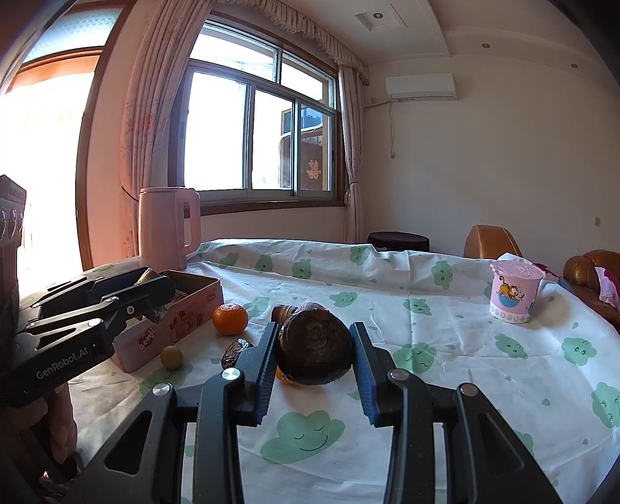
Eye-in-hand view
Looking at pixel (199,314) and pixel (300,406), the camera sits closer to pixel (300,406).
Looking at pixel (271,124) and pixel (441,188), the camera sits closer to pixel (271,124).
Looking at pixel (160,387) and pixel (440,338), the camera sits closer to pixel (160,387).
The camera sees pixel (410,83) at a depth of 1845 mm.
